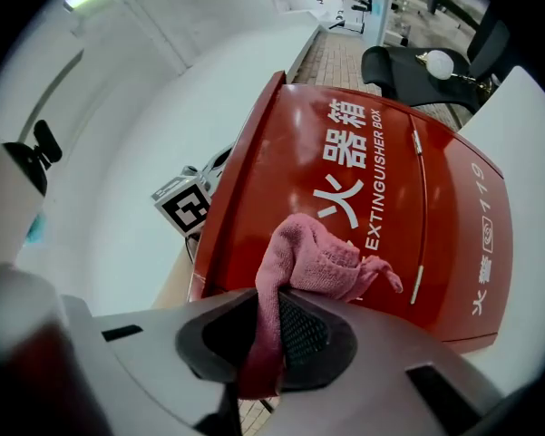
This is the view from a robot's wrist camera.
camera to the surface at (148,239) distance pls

50.1 centimeters

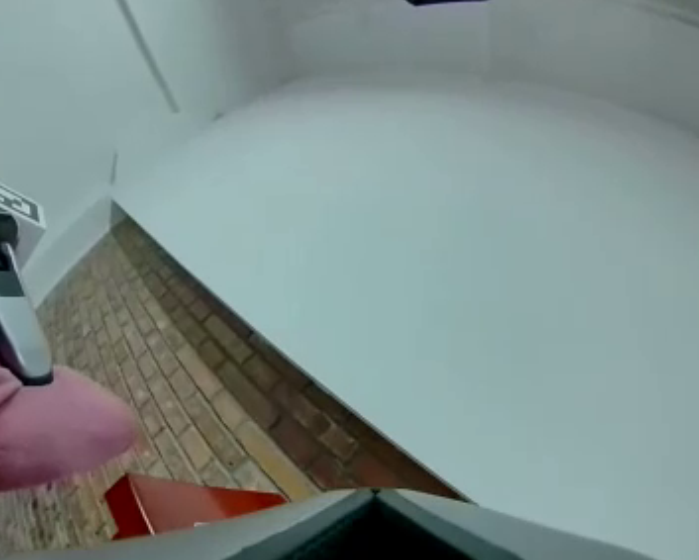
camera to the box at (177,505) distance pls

14.9 centimeters

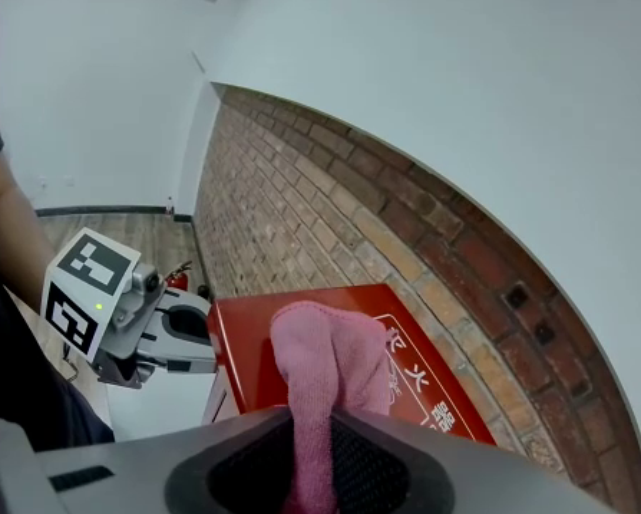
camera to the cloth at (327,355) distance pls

10.1 centimeters

